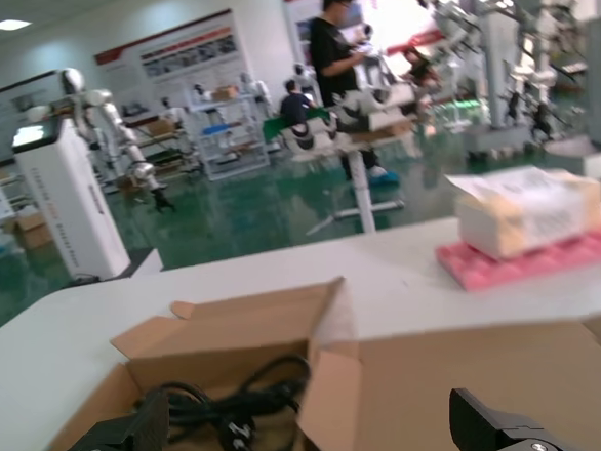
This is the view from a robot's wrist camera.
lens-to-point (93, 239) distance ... 2.24 m
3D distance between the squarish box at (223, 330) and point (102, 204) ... 2.14 m
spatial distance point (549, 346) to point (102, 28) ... 7.29 m
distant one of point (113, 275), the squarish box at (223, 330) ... Point (113, 275)
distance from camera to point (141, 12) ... 6.04 m
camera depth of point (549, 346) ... 0.38 m
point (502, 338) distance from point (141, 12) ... 7.04 m
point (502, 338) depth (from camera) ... 0.41 m
